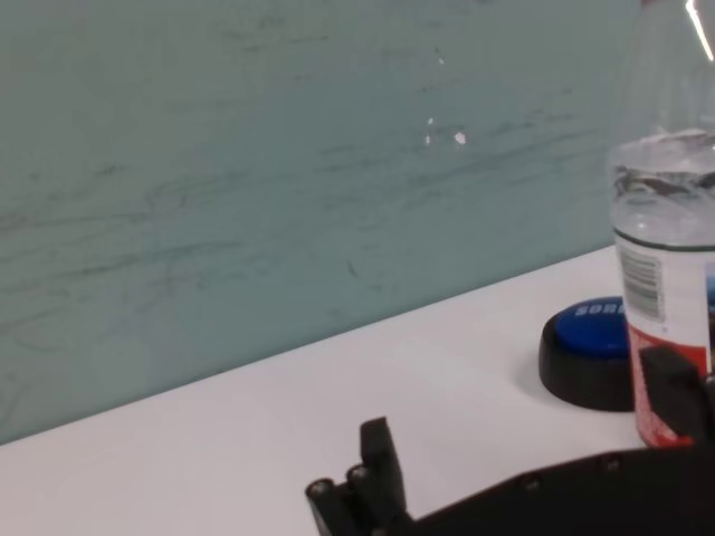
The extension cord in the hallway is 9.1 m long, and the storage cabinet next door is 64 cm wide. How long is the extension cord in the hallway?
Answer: 9.1 m
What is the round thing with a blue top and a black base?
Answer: It looks like a push button.
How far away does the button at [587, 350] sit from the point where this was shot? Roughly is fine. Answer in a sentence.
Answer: It's 357 mm away.
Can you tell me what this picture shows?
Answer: A clear bottle with a red and white label and a blue-topped button sit on a white surface in front of a scuffed pale green wall, with black gripper parts at the bottom.
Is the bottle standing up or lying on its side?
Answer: The bottle is standing upright.
